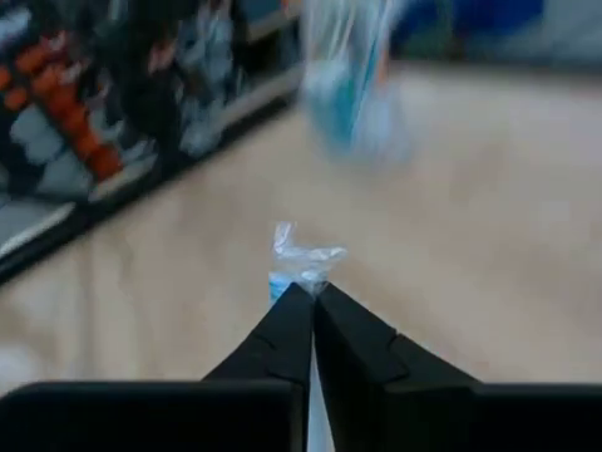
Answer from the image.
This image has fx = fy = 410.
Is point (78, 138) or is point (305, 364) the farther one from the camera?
point (78, 138)
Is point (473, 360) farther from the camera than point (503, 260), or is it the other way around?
point (503, 260)
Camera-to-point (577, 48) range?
2301 millimeters
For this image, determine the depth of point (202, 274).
407 millimeters
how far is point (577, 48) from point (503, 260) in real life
2608 millimeters
